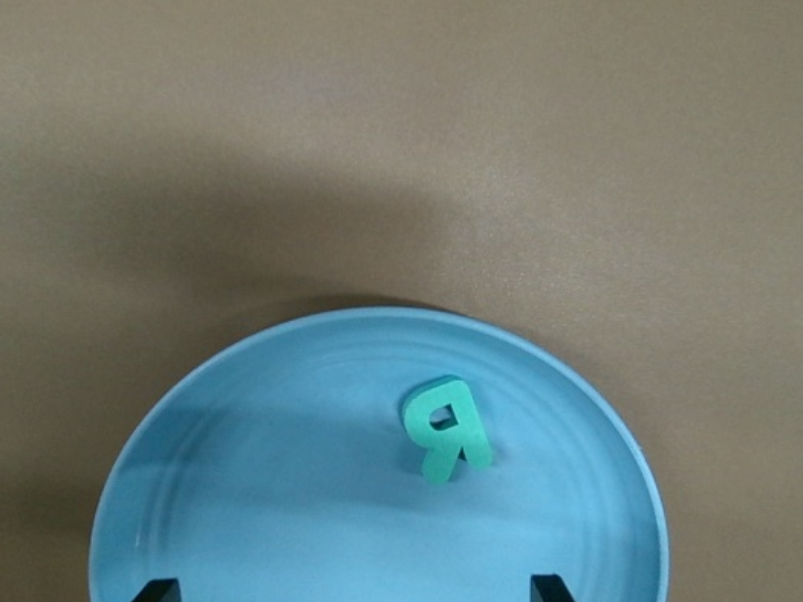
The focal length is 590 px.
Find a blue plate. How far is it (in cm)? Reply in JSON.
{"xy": [257, 567], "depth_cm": 21.8}
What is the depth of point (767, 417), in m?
0.22
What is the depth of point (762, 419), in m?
0.22
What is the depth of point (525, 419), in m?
0.21
